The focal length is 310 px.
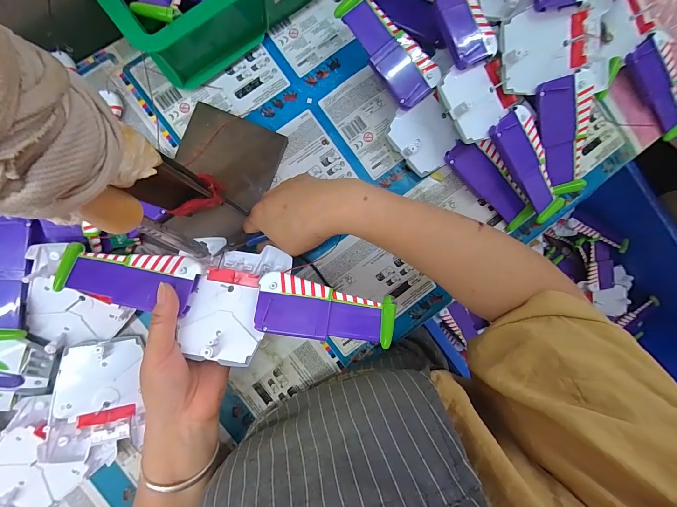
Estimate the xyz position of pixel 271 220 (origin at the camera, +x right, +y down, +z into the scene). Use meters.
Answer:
(-0.060, -0.030, 0.278)

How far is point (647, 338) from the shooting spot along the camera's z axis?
676 millimetres

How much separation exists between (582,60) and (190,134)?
0.40 metres

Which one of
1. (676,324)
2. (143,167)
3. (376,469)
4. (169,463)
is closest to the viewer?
(143,167)

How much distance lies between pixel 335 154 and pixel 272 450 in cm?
29.3

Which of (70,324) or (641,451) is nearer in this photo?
(641,451)

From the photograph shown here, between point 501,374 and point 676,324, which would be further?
point 676,324

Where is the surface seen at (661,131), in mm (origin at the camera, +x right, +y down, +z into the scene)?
(382, -144, 371)

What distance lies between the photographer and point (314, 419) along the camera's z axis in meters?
0.26

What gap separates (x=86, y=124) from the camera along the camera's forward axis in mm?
112

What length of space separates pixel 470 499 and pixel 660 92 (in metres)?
0.48

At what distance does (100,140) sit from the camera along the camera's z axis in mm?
119

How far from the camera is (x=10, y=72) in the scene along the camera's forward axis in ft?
0.28

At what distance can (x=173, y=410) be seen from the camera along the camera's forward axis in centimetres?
25.0

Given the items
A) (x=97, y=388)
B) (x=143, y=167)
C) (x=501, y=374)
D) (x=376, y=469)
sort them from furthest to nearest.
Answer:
(x=97, y=388) → (x=501, y=374) → (x=376, y=469) → (x=143, y=167)

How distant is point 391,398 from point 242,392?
19.0 cm

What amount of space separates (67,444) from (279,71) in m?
0.44

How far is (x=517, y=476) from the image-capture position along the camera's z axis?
0.17m

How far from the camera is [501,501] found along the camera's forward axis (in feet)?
0.55

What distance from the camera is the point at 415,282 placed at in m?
0.36

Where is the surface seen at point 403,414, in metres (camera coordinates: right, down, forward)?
(0.047, 0.116, 0.226)

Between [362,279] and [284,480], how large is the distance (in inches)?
7.98
